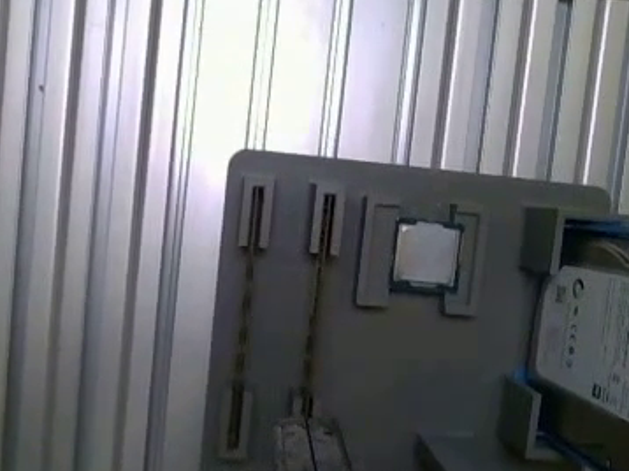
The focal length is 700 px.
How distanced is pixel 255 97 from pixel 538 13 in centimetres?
15.6

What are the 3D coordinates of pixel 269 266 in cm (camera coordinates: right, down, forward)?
(-2.4, 1.6, 36.2)

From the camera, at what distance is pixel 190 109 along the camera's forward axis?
36.3 cm

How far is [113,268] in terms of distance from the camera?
1.186 feet

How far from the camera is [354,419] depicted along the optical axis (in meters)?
0.37

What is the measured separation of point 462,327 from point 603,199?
10.2cm

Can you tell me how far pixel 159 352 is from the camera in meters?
0.37

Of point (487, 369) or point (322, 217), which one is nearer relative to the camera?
point (322, 217)

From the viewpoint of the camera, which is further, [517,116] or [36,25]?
[517,116]

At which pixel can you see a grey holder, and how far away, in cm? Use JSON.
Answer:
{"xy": [394, 387], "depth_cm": 37.5}

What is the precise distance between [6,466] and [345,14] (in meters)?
0.30

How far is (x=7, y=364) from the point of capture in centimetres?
36.0

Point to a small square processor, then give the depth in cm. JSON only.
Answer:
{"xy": [427, 255], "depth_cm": 36.2}

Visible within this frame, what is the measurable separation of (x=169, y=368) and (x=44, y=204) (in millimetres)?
110

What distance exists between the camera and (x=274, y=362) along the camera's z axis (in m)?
0.37

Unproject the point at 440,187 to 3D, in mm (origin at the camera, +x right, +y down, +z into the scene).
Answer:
(65, -25, 371)

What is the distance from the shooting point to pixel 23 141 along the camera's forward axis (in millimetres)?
355

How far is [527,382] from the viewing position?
0.37 meters
